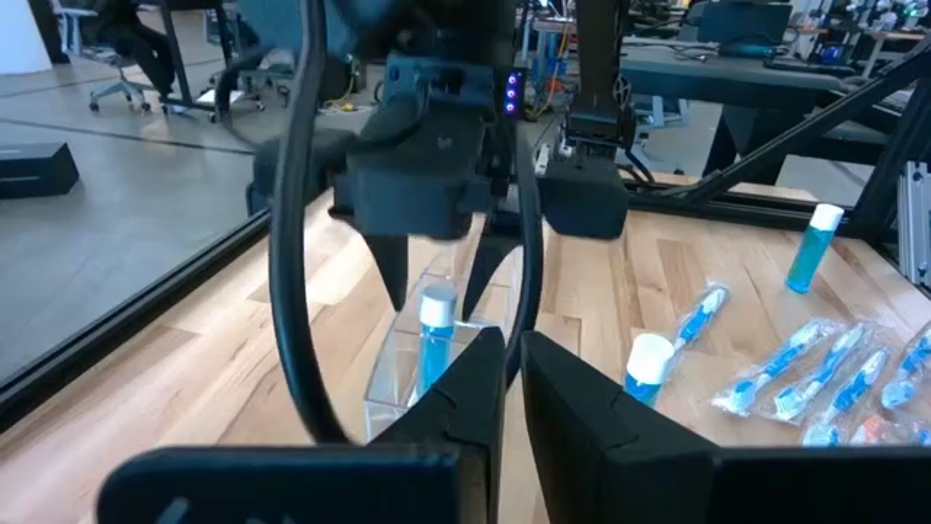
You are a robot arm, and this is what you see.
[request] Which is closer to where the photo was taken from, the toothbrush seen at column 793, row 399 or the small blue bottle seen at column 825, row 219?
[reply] the toothbrush
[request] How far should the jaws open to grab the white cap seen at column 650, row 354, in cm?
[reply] around 2.0 centimetres
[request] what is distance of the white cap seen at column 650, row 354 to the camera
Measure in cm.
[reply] around 26.1 centimetres
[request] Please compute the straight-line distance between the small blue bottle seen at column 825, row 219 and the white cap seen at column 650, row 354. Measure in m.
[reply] around 0.296 metres
